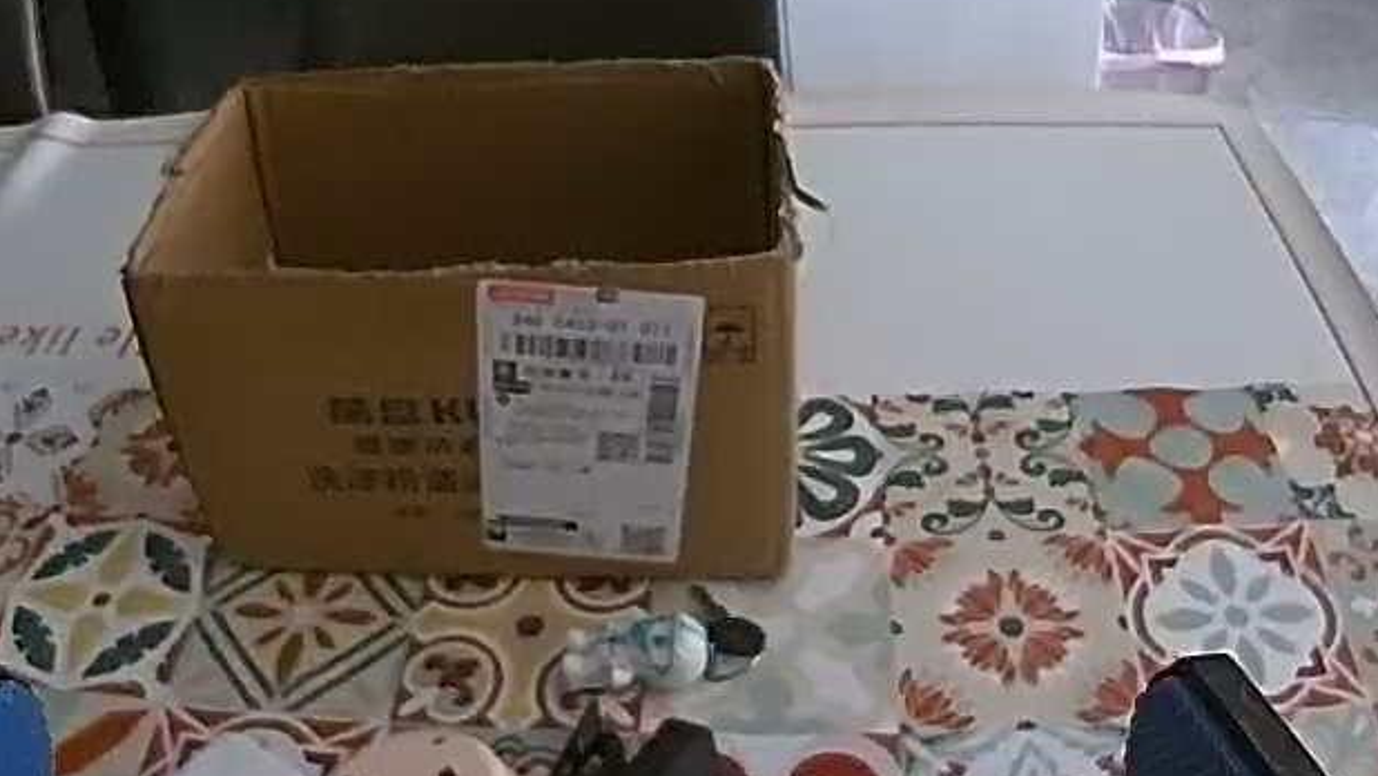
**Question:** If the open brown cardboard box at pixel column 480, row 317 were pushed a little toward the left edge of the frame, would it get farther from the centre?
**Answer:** Yes

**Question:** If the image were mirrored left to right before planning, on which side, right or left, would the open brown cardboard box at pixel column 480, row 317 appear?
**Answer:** Right

